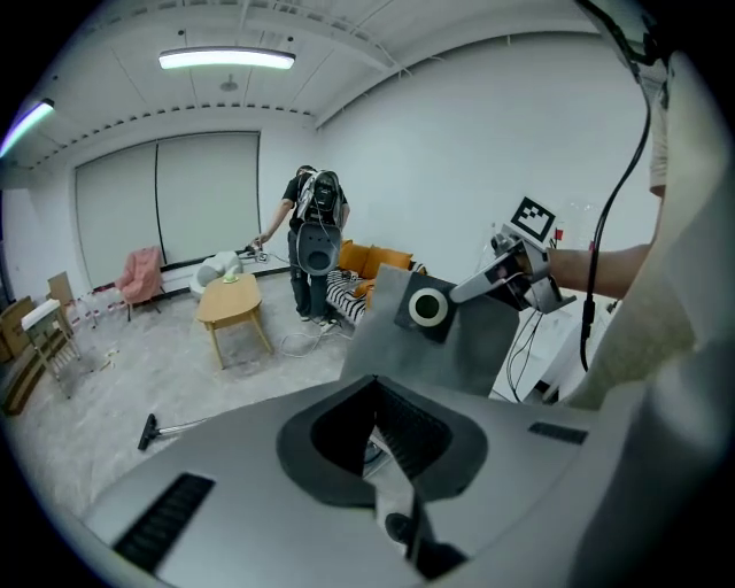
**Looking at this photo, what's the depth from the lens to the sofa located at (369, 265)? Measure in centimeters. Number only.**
183

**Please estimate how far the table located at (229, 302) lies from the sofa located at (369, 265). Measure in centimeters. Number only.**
133

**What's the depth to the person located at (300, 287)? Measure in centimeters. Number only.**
172

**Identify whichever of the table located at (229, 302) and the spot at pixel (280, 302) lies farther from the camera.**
spot at pixel (280, 302)

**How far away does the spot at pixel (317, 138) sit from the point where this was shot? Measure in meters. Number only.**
2.51

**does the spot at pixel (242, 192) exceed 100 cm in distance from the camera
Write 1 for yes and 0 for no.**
1

